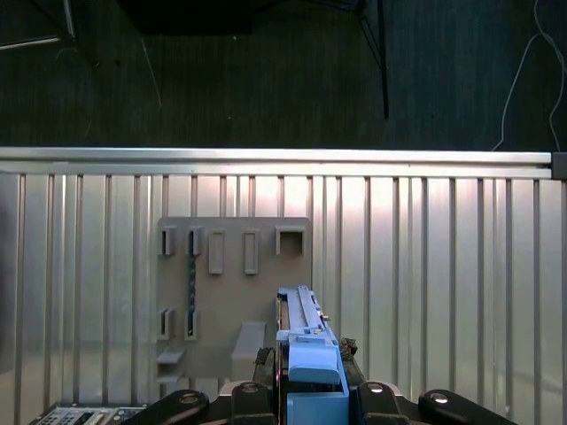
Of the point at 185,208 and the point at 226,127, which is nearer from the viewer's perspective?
the point at 185,208

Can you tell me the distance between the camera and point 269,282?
1.533 ft

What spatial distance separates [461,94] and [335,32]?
0.536m

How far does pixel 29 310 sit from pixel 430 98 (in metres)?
1.370

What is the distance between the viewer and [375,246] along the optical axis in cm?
48.1

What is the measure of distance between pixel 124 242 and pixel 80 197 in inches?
3.48

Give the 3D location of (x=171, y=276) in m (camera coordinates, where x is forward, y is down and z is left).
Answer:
(0.468, 0.080, 0.150)

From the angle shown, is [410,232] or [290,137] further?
[290,137]

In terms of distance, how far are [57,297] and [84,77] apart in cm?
114.4

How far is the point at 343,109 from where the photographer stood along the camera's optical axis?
51.73 inches

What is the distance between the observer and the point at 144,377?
1.549 feet

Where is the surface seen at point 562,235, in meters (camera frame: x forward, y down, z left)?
(0.483, 0.027, -0.388)

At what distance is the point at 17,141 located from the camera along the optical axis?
1305 mm

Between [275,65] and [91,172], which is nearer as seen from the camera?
[91,172]

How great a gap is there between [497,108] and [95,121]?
1531 millimetres

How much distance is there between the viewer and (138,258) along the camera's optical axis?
0.475m

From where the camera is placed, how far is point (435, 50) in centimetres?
133.3

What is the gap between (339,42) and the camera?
4.331ft

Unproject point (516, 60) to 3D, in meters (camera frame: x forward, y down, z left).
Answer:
(1.339, -0.604, -0.902)

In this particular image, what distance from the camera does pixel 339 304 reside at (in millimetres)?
478

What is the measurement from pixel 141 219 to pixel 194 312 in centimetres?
14.6
